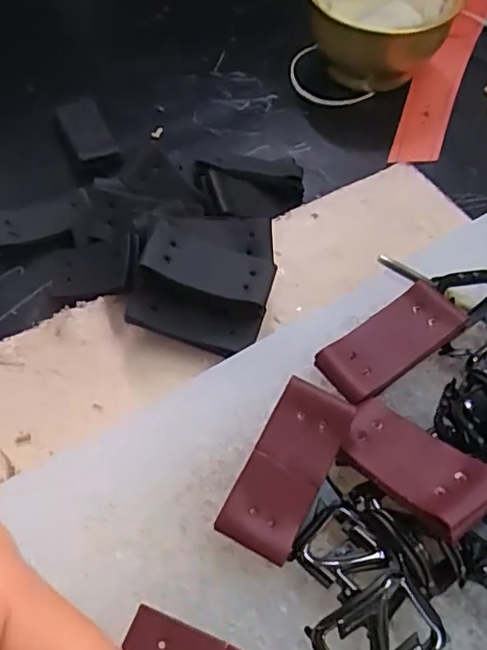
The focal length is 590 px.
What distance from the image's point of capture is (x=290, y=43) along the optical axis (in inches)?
18.09

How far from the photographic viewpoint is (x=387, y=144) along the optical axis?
1.337ft

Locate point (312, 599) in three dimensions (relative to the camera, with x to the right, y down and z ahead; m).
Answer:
(0.024, 0.095, 0.201)

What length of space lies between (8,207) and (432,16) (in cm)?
30.6

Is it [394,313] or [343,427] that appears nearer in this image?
[343,427]

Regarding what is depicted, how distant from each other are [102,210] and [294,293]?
0.114 meters

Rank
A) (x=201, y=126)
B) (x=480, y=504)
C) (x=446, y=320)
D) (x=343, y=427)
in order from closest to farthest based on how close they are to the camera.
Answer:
1. (x=480, y=504)
2. (x=343, y=427)
3. (x=446, y=320)
4. (x=201, y=126)

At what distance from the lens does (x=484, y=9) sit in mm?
487

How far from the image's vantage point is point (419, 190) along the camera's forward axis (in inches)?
13.68

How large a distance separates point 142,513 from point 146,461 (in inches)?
0.83

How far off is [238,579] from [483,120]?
35.6cm

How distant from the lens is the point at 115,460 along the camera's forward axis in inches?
8.99

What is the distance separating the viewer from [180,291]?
0.881 feet

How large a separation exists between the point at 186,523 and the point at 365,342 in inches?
4.11

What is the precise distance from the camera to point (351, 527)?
20.8 centimetres

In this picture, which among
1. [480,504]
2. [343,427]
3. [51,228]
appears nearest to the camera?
[480,504]

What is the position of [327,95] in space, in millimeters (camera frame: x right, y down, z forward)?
(59, -163, 428)

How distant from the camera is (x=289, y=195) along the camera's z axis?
0.339m

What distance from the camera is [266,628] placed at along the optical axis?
0.643ft

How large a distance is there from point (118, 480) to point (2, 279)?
162mm

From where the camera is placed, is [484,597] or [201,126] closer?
[484,597]

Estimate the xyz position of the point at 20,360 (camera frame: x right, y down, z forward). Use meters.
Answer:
(-0.105, 0.017, 0.274)
